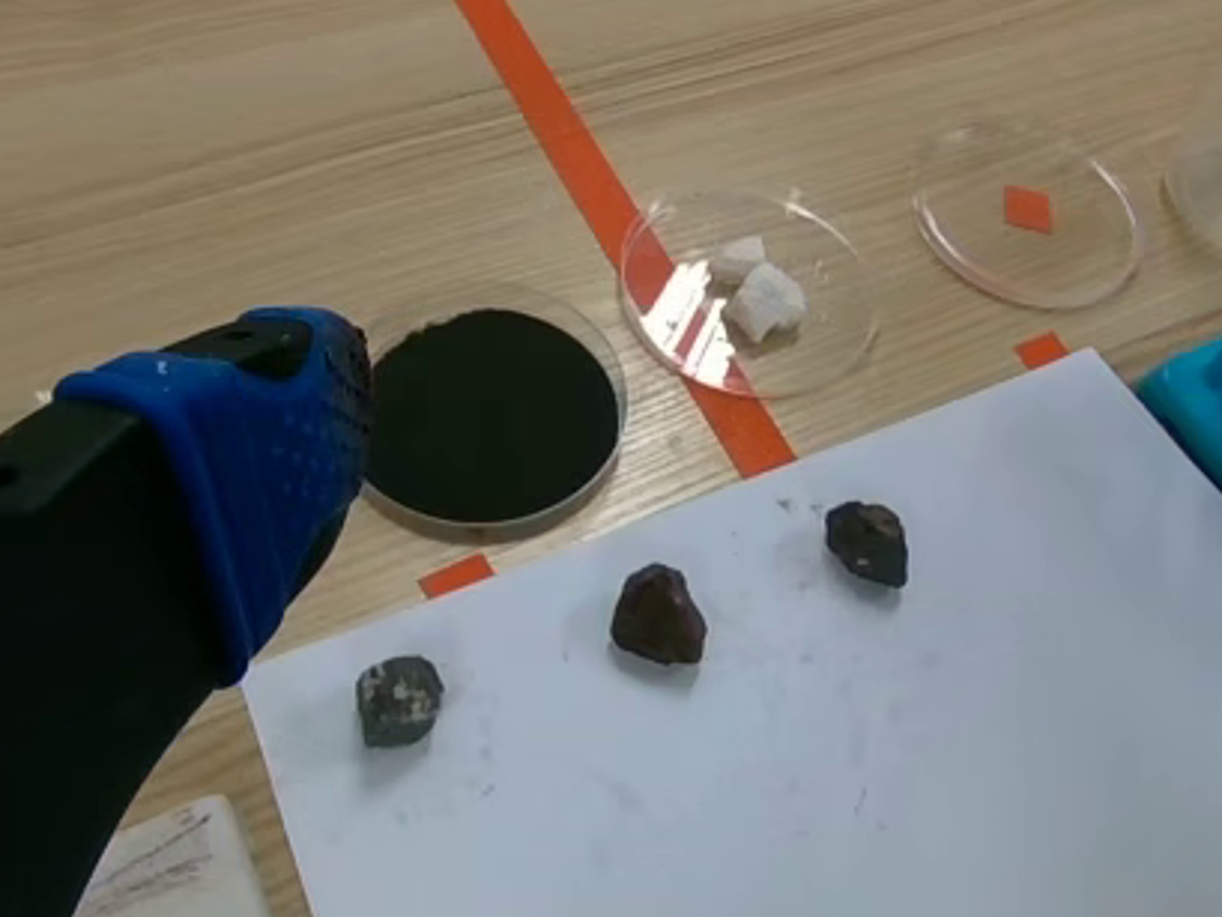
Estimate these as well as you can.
Is the dark rock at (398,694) less wide than 1cm? (yes/no)

no

Where the dark rock is the reference, is the white paper at (1083,802) right or left of it in the photo?

right

